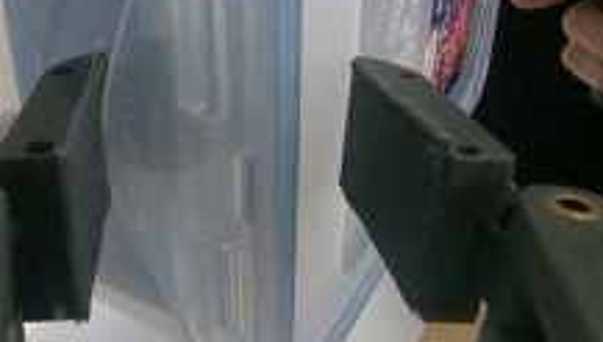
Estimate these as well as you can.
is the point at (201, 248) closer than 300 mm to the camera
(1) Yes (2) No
1
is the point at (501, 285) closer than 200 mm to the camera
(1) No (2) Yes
2
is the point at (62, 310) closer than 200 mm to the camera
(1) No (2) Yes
2
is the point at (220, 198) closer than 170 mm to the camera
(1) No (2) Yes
2
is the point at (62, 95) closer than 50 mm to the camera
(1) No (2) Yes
1
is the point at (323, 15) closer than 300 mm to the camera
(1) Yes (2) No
1
